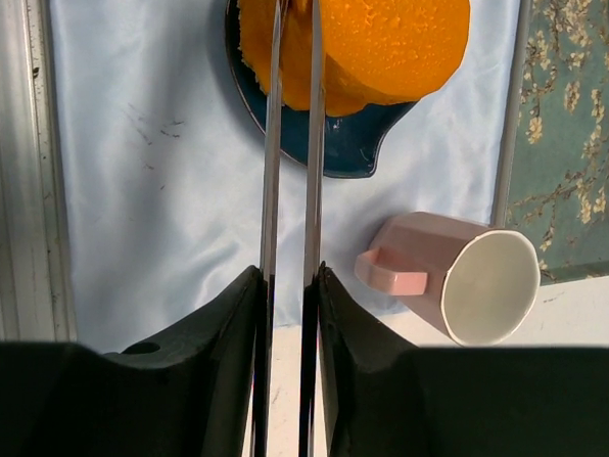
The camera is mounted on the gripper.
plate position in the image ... (346, 147)
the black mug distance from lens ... no black mug in view
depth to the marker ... not in frame
